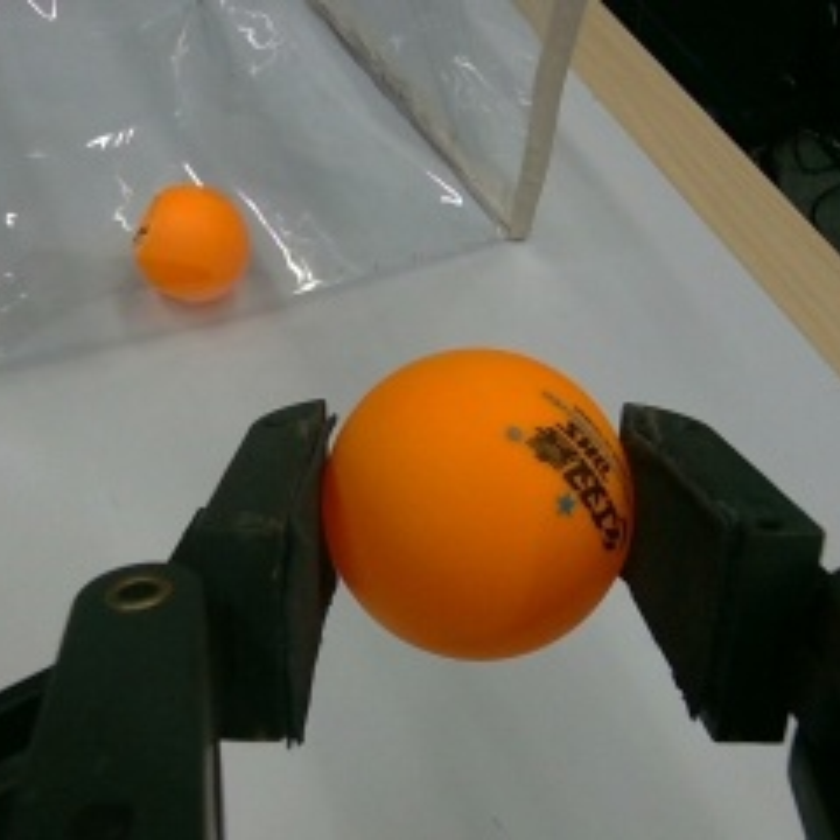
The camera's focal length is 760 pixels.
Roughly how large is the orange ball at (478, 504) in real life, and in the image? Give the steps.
Actual span: about 3.7 cm
Edges: (368, 394), (588, 614)
Span in the image = sqrt((588 - 368)^2 + (614 - 394)^2) = 311 px
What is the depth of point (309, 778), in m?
0.21
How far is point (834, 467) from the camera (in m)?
0.31
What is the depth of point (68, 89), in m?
0.32
